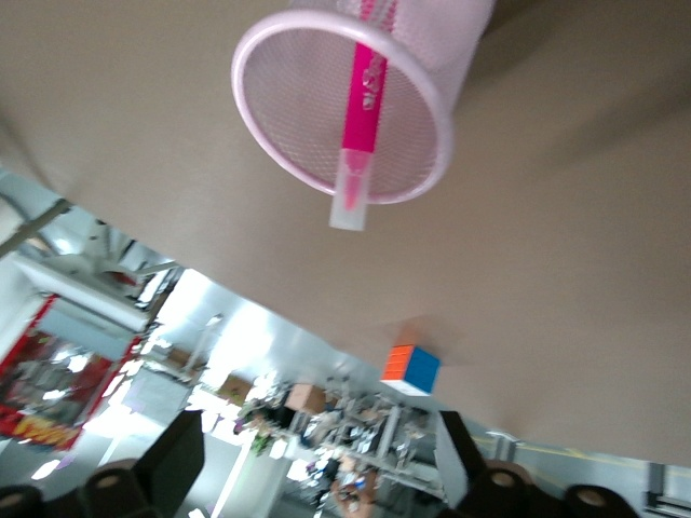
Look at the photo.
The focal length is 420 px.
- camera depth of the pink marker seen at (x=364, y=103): 15.6 cm.
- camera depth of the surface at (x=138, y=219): 60.4 cm.
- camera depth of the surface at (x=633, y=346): 41.3 cm.
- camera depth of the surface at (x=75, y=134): 44.6 cm.
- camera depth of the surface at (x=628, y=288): 33.5 cm.
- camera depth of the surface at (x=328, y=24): 11.3 cm.
